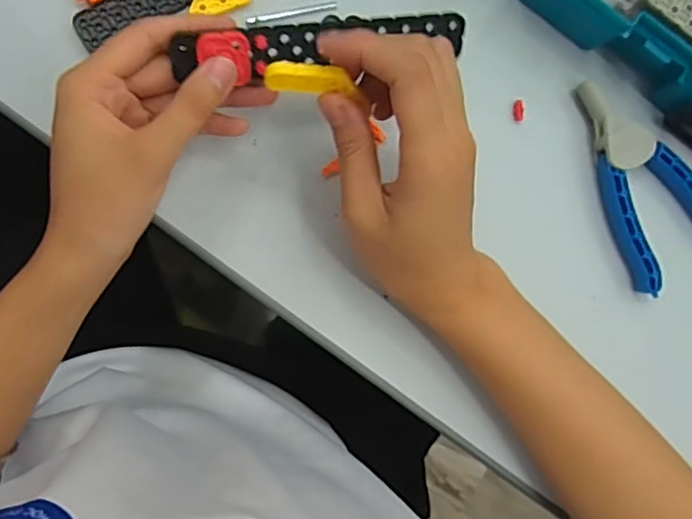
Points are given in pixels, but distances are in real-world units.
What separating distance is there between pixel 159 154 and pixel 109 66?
49 mm

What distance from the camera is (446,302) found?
1.003ft

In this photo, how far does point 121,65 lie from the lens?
267mm

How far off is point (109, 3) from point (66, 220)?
0.138 metres

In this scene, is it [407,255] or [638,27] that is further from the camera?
[638,27]

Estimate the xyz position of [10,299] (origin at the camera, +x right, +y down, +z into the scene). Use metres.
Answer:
(-0.167, 0.020, 0.275)

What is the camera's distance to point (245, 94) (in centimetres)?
30.5

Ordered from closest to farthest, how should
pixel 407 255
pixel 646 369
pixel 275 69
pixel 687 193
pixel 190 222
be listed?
pixel 275 69 → pixel 407 255 → pixel 190 222 → pixel 687 193 → pixel 646 369

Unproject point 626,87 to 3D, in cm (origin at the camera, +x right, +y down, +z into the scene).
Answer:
(17.2, -10.8, 38.8)

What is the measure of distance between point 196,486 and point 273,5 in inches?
10.48

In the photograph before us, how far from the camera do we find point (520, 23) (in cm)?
37.6

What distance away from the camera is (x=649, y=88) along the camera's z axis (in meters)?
0.385

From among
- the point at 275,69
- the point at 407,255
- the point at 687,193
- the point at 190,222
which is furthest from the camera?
the point at 687,193

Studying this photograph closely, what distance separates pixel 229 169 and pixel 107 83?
9.0 cm

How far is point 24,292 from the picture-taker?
0.895 feet

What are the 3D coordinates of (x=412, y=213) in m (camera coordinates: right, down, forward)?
(0.029, -0.021, 0.272)

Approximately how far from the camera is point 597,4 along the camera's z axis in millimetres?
345

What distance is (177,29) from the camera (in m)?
0.277

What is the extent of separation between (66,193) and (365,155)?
14.4 cm

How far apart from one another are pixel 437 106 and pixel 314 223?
4.49 inches

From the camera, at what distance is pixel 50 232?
0.893ft

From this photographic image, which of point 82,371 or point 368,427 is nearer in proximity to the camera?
point 82,371

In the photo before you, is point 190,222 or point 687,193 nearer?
point 190,222
